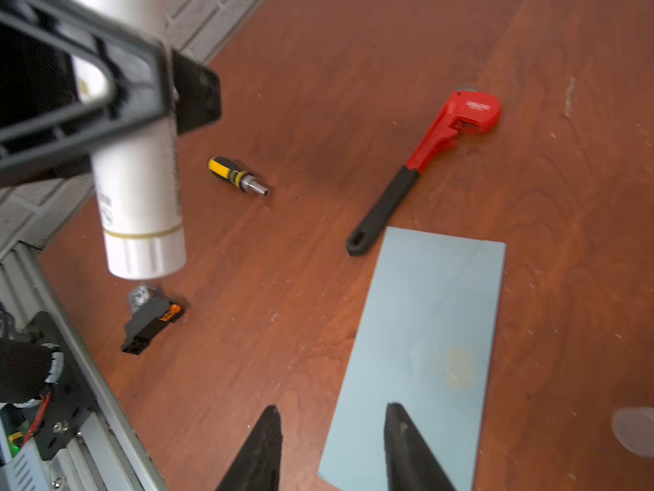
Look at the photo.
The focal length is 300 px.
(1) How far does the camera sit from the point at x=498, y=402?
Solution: About 9.0in
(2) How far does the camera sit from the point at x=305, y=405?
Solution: About 10.9in
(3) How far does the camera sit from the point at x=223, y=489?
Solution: About 2.5in
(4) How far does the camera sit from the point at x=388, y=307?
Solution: About 11.3in
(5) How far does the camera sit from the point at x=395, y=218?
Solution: About 12.9in
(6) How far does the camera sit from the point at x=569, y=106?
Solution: About 12.4in
